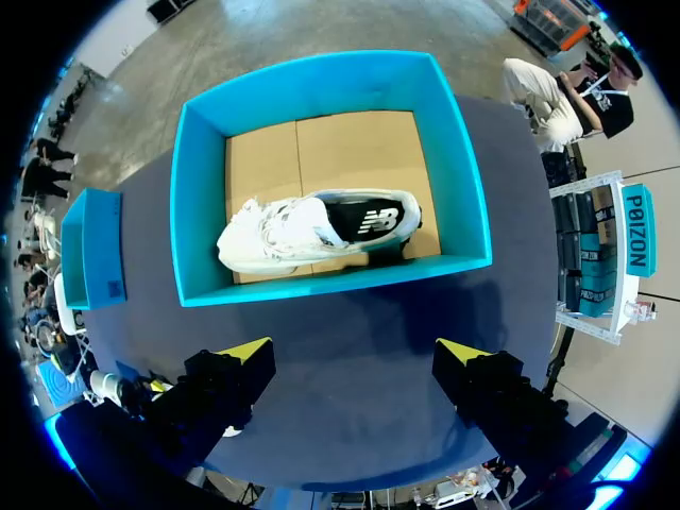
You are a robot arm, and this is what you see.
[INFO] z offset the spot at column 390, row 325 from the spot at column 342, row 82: 0.10 meters
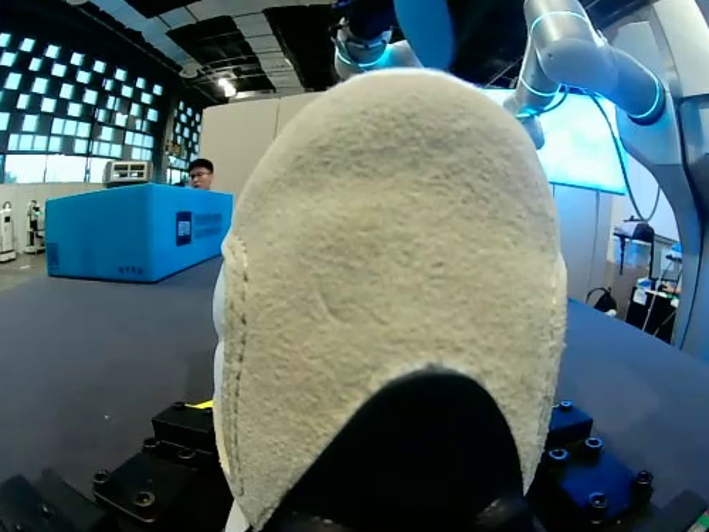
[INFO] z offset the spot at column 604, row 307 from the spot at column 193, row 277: 1.45 meters
